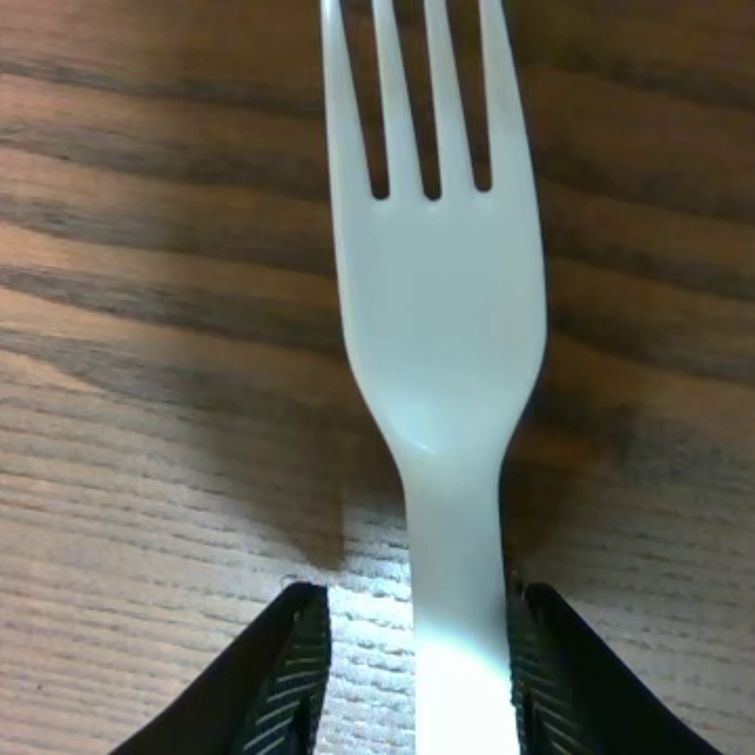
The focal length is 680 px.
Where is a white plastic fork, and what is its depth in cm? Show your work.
Pixel: (439, 261)
Edges: (358, 382), (537, 366)
Span in pixels = sqrt((537 - 358)^2 + (382 - 366)^2) = 180 px
Real span: about 2.4 cm
Depth = focal length * real span / span in pixels = 680 * 2.4 / 180 = 9.1 cm
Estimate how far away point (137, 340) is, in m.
0.097
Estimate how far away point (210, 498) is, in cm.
10.4
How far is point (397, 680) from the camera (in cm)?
11.2
